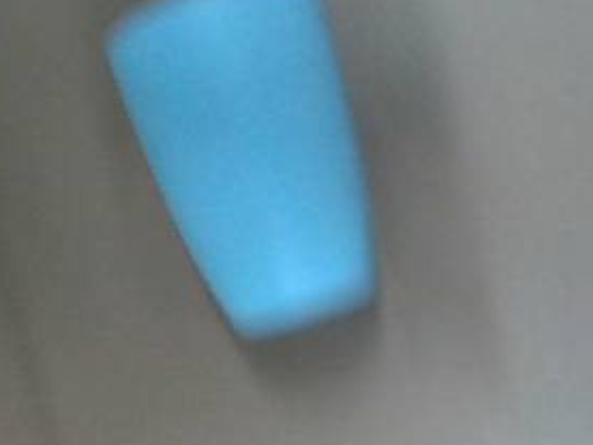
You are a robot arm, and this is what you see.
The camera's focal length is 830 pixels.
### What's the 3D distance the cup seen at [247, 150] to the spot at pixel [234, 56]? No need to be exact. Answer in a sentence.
The distance separating the cup seen at [247, 150] and the spot at pixel [234, 56] is roughly 29 millimetres.

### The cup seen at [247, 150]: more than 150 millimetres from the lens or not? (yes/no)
Yes.

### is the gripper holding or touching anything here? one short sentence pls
No gripper fingers are visible in the frame, so I can't see it holding or touching anything.

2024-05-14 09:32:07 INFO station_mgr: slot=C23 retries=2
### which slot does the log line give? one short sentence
The log line gives slot C23.

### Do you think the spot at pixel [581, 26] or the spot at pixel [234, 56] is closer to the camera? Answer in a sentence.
Comparing how far the spot at pixel [581, 26] and the spot at pixel [234, 56] are from the camera, the nearer is the spot at pixel [234, 56].

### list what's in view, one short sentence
A blurry light-blue tapered object, possibly a cup, on a plain grey surface.

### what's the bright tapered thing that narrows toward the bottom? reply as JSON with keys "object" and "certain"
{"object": "smooth light-blue tapered object, possibly a cup", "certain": false}

